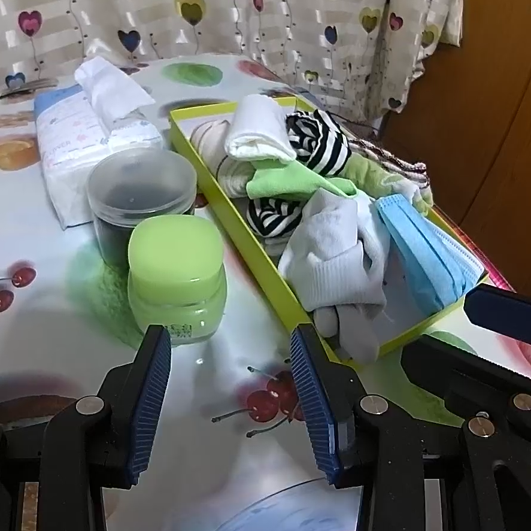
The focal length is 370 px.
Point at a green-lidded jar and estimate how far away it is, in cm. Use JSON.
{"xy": [175, 275], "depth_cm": 17.1}
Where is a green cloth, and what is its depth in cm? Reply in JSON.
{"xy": [282, 183], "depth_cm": 23.1}
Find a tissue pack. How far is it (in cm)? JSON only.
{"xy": [86, 131], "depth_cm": 23.9}
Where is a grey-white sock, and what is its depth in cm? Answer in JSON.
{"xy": [337, 264], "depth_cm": 17.5}
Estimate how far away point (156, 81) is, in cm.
48.3
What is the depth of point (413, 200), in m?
0.239
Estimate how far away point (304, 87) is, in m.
0.870
